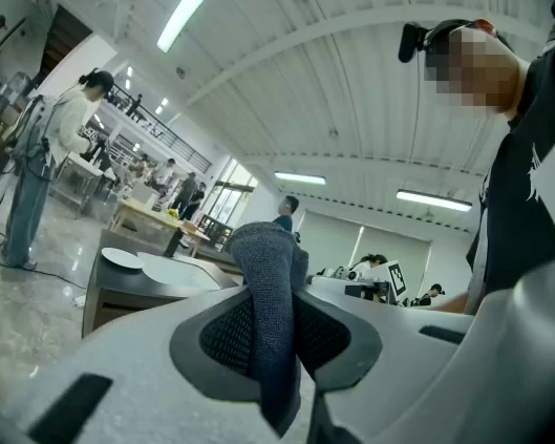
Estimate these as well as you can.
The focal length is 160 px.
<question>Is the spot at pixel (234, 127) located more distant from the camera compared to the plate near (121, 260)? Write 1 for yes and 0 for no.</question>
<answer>1</answer>
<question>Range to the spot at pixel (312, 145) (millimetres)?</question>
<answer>Roughly 2529 mm</answer>
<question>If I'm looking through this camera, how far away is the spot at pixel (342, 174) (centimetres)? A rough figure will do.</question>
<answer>Roughly 296 cm</answer>
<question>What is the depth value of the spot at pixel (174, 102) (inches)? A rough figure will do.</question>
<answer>Roughly 83 in</answer>
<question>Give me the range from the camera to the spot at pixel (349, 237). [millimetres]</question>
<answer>Roughly 4025 mm</answer>
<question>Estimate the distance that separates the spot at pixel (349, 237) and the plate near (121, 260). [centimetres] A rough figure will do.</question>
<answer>Roughly 437 cm</answer>
